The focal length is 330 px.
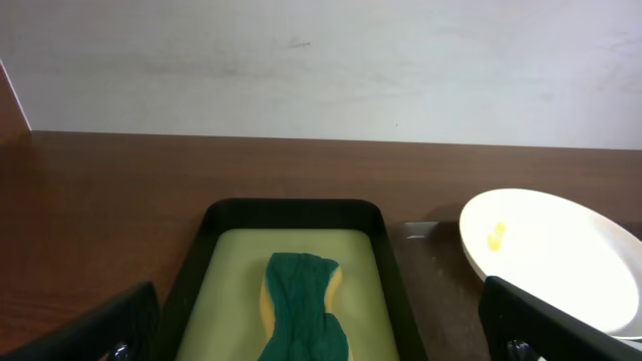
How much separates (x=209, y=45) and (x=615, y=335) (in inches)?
25.08

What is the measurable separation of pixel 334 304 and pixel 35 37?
26.28 inches

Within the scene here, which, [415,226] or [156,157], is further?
[156,157]

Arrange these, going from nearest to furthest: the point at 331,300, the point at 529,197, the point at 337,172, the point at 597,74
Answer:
the point at 331,300, the point at 529,197, the point at 337,172, the point at 597,74

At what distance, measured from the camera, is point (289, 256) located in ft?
0.999

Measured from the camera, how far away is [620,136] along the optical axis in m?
0.620

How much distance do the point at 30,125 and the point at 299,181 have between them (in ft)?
1.852

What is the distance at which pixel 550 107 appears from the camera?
0.595 meters

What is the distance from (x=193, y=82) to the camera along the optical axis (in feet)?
1.918

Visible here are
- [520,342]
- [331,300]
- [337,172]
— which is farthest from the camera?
[337,172]

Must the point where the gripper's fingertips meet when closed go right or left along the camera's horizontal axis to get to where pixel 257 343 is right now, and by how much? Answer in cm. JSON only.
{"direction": "left", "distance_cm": 5.1}

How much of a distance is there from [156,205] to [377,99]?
402mm

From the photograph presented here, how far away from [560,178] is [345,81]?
1.280 ft

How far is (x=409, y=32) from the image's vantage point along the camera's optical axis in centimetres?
53.7

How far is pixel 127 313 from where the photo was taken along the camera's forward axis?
0.080m

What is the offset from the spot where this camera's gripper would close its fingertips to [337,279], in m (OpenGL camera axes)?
(0.016, -0.058, -0.209)

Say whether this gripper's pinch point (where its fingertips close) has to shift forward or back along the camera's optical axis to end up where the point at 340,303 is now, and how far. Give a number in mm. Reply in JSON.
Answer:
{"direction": "forward", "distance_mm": 200}

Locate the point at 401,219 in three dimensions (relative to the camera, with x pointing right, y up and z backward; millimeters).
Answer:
(102, -49, -419)

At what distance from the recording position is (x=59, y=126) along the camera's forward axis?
63.2 centimetres

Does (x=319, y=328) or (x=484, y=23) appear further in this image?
(x=484, y=23)

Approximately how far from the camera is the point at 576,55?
548mm

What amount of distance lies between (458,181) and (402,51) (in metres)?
0.237

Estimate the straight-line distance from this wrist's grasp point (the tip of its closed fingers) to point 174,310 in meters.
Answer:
0.206

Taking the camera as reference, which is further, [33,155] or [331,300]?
[33,155]

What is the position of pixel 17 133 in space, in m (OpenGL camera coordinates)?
(-0.575, 0.090, -0.609)

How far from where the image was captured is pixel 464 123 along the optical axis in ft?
2.014

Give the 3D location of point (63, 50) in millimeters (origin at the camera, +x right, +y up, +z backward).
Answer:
(-450, 228, -562)
